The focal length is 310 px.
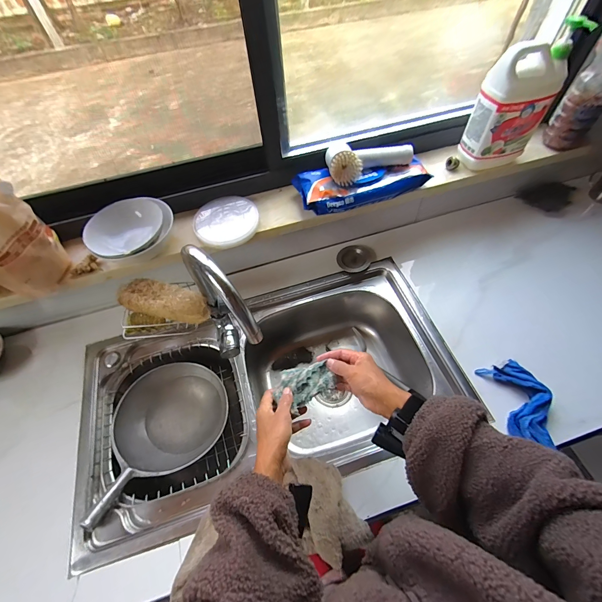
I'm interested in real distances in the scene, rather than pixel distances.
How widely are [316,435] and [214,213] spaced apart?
0.59 meters

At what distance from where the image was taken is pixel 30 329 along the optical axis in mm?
755

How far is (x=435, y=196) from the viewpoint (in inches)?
31.48

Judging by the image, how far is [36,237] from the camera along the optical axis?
57.2 centimetres

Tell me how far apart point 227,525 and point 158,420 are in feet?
1.45

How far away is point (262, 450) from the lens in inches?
16.37

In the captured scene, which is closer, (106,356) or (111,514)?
(111,514)

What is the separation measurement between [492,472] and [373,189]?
0.56 m

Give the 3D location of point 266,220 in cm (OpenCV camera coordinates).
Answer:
(-7.9, -18.8, 71.1)

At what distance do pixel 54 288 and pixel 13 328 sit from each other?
0.23 metres

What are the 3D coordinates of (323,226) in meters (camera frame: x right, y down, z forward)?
(0.056, -0.189, 0.774)

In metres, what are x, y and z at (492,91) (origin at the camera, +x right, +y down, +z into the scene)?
(0.393, -0.431, 0.627)

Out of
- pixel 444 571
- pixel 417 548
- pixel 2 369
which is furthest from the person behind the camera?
pixel 2 369

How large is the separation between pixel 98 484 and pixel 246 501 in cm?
41.9

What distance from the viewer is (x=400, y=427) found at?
42.5 cm

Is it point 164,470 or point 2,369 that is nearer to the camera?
point 164,470

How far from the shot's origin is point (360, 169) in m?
0.67

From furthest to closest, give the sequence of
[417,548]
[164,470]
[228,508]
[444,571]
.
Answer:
[164,470]
[228,508]
[417,548]
[444,571]

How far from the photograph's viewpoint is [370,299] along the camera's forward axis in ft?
2.65

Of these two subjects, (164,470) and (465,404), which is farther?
(164,470)

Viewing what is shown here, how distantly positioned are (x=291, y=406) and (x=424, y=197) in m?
0.63

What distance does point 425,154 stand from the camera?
81.0 centimetres

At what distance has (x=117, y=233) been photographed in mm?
637
